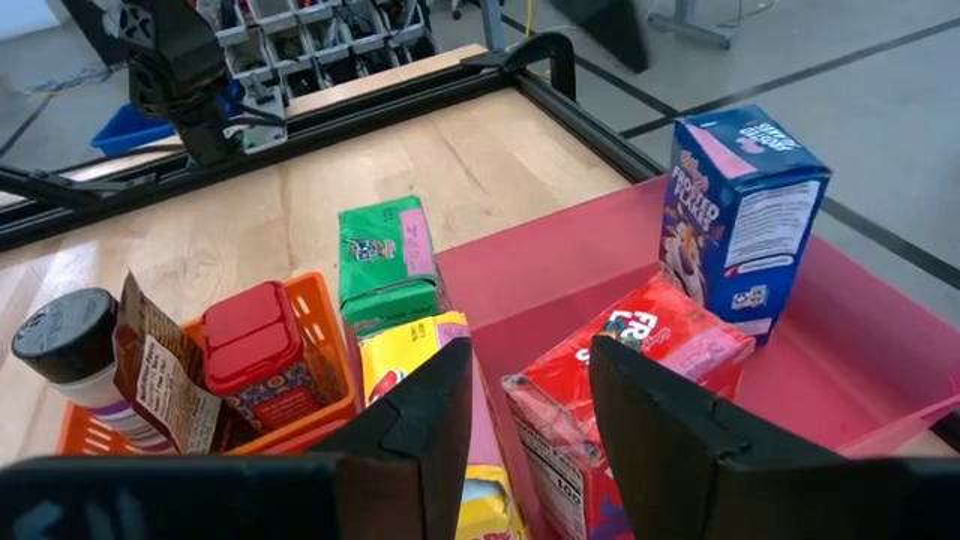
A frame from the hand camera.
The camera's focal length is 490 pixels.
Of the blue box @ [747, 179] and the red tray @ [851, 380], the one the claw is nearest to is the blue box.
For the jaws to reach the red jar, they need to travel 0.114 meters to the left, 0.071 meters down and 0.104 meters forward.
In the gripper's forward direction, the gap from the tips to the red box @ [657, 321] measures 0.049 meters.
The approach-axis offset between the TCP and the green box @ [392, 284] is 0.089 meters.
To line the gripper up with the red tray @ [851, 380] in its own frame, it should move 0.185 meters to the right and 0.088 meters down.
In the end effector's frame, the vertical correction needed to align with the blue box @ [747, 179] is 0.020 meters up.
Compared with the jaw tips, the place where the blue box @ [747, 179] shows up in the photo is higher.
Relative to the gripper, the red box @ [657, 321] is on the right.
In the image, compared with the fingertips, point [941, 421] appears lower.
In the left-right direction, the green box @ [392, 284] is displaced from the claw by 0.048 meters to the left.
